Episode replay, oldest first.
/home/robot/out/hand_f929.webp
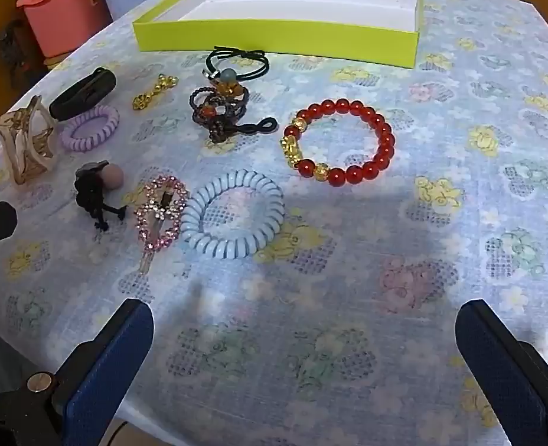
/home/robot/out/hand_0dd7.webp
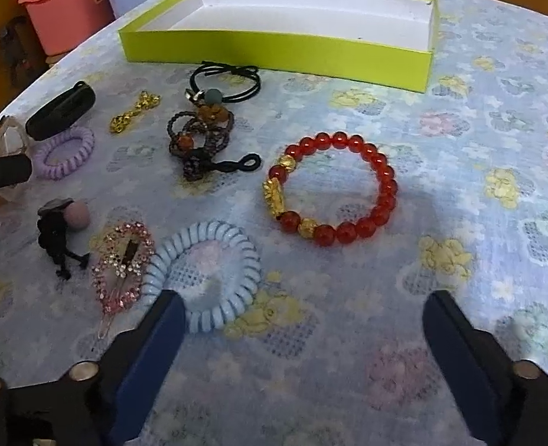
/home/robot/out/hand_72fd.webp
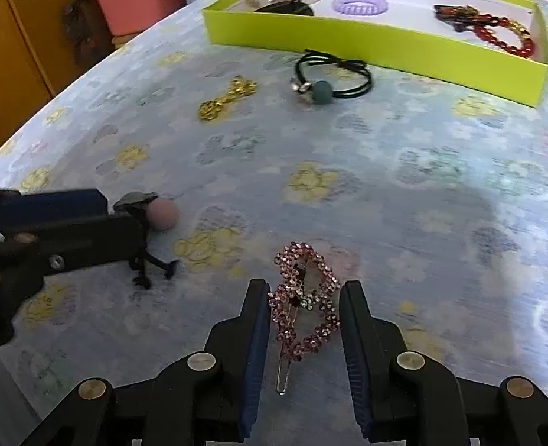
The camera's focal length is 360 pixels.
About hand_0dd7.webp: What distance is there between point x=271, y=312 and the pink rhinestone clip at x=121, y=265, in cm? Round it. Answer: Around 7 cm, point to point.
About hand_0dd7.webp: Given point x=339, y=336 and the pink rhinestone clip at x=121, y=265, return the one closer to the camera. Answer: point x=339, y=336
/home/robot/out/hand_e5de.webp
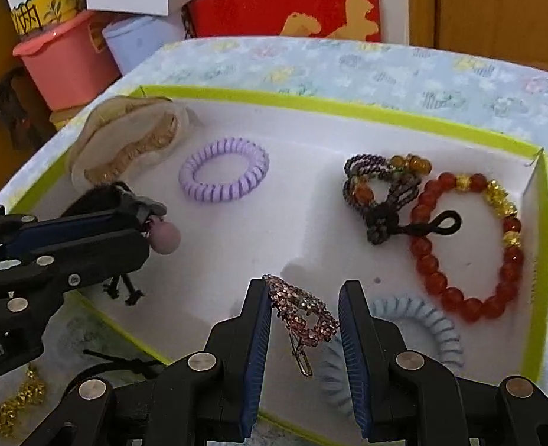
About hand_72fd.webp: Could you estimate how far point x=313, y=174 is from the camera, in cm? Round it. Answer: About 18 cm.
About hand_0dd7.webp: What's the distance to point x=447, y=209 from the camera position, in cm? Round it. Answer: About 17 cm from the camera.
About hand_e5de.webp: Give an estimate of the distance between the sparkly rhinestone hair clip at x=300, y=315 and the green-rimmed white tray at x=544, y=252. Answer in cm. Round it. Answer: My estimate is 10 cm.
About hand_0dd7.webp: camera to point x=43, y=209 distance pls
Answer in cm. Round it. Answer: Roughly 17 cm.
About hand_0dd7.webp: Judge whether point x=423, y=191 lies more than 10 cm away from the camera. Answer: yes
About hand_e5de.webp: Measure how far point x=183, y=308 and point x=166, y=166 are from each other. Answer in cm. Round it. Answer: Just about 11 cm.
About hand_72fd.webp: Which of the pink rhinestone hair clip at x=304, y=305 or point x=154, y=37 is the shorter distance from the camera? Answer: The pink rhinestone hair clip at x=304, y=305 is nearer the lens.
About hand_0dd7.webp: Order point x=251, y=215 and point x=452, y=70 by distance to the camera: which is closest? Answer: It's point x=251, y=215.
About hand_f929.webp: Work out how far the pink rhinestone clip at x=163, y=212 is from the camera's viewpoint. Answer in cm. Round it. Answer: Its depth is about 19 cm.
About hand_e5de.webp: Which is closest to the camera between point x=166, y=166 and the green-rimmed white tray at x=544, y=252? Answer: That's the green-rimmed white tray at x=544, y=252.
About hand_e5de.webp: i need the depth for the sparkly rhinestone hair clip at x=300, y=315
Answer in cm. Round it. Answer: Roughly 12 cm from the viewpoint.
